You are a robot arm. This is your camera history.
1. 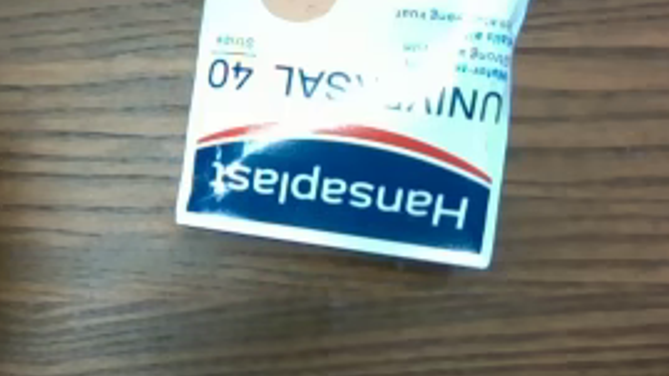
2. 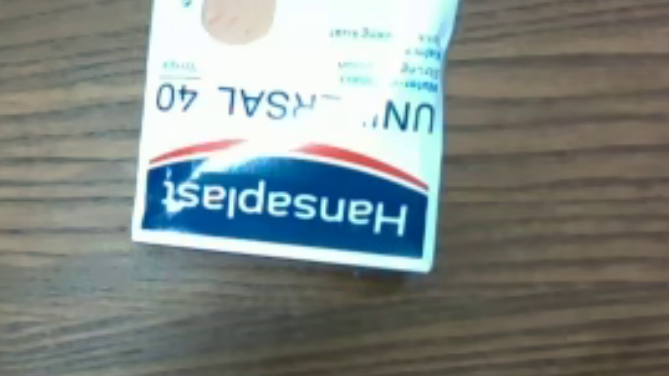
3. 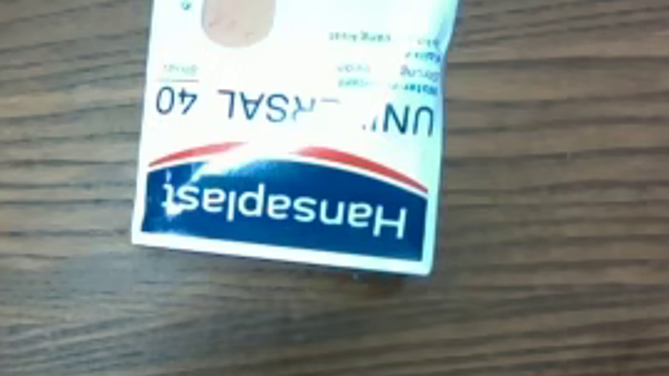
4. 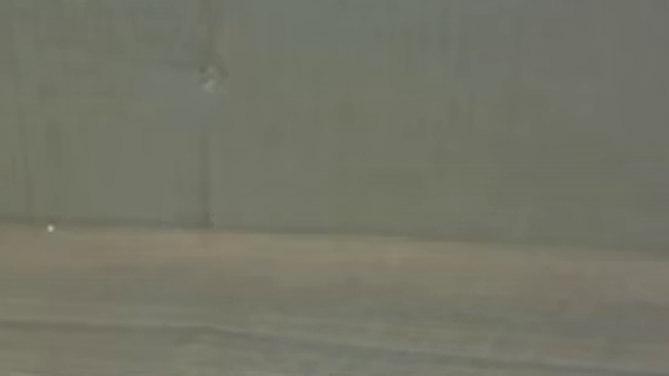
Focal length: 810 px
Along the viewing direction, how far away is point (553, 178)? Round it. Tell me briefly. Estimated at 62 cm.
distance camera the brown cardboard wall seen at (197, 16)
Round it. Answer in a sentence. The depth is 58 cm.
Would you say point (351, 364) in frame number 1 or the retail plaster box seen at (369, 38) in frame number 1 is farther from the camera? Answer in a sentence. Point (351, 364) in frame number 1 is farther.
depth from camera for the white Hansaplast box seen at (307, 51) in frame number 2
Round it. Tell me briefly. 21 cm.
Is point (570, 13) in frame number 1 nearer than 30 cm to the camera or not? Yes
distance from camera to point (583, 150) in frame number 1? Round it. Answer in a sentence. That's 25 cm.
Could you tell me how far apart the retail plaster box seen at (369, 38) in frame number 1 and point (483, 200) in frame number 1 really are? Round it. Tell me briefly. Roughly 5 cm.
